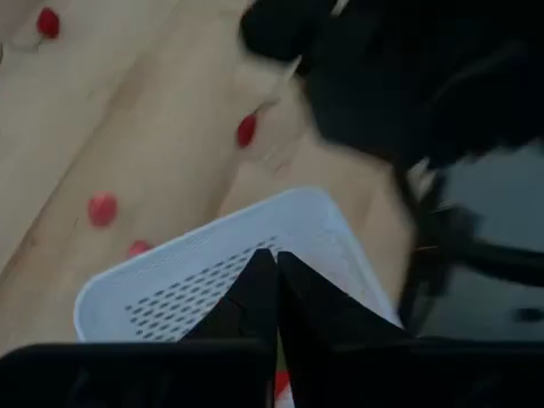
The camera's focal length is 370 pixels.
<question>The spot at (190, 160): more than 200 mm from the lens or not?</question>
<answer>Yes.</answer>
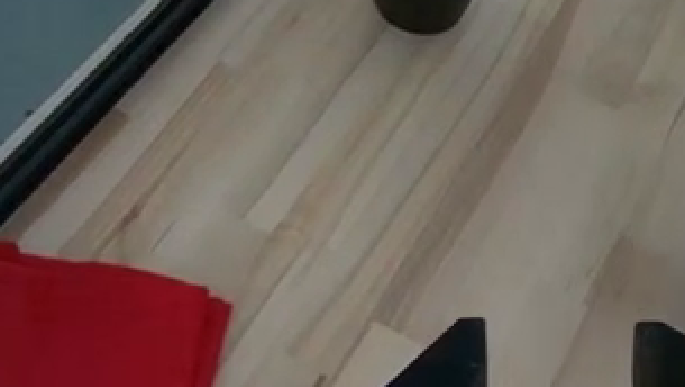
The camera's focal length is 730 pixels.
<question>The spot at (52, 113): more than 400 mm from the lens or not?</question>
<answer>Yes.</answer>
